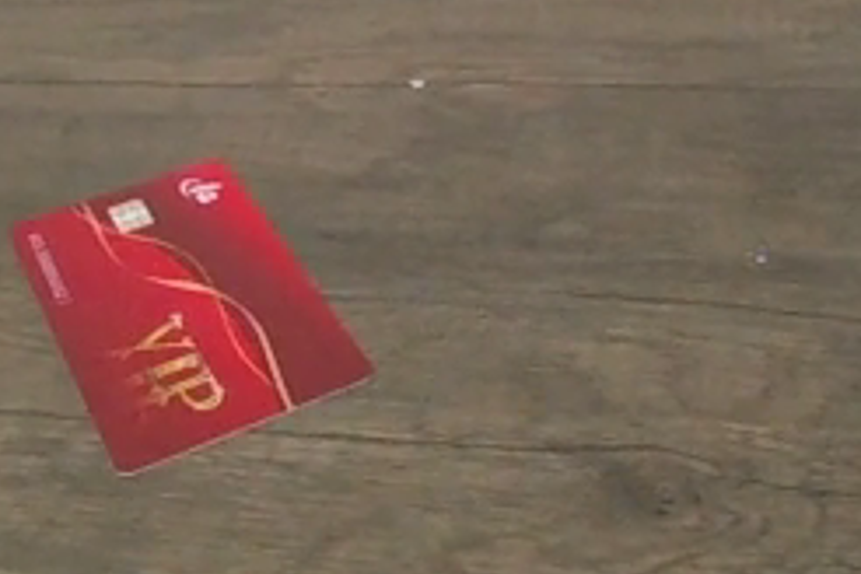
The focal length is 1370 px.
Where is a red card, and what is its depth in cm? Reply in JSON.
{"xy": [194, 334], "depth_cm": 28.5}
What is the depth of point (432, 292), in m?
0.293
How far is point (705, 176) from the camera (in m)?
0.322
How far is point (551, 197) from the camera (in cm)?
31.9
